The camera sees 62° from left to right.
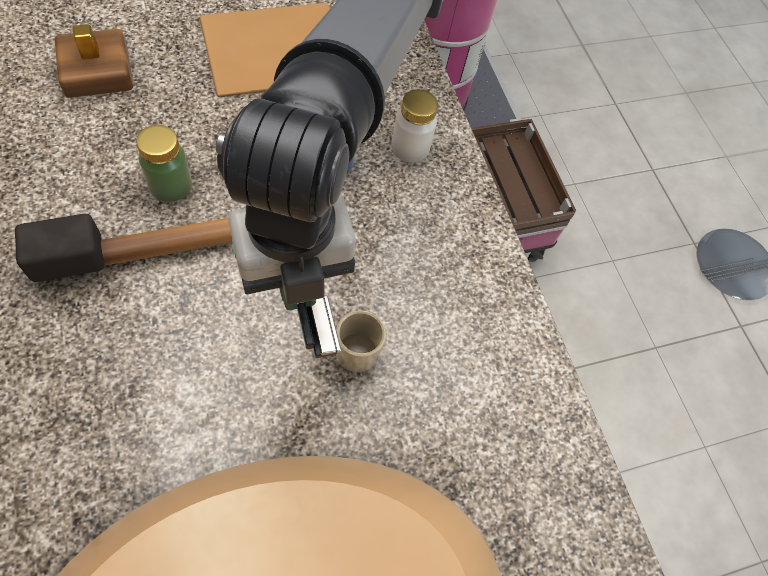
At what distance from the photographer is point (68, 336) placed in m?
0.80

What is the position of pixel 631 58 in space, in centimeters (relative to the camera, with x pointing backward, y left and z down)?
(-244.0, -94.1, -87.2)

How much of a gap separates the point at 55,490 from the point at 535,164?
1464 mm

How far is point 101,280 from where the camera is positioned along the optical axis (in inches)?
32.94

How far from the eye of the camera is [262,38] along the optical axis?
1055mm

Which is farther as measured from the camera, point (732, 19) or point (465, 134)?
point (732, 19)

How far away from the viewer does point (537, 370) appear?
0.85 meters

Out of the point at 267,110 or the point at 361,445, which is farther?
the point at 361,445

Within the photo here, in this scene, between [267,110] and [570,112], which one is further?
[570,112]

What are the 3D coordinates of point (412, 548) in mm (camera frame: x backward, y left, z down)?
(-639, -28, 259)

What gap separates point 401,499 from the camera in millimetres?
665

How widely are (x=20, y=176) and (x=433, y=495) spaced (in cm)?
70.5

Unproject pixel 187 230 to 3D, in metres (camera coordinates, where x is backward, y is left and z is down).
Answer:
(-0.850, 0.260, -0.076)

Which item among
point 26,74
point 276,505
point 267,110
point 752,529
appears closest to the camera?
point 267,110

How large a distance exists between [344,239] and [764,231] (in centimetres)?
207.3

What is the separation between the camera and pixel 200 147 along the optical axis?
0.95 m

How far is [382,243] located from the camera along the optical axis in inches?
35.81

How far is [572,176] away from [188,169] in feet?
5.12

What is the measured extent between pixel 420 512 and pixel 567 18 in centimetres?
234.7

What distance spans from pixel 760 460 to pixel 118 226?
1.74 m

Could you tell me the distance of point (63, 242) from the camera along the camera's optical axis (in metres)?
0.78

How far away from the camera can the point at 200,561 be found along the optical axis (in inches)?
24.14

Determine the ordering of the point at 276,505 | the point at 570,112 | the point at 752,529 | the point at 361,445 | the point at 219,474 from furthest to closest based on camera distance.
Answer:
the point at 570,112
the point at 752,529
the point at 361,445
the point at 219,474
the point at 276,505
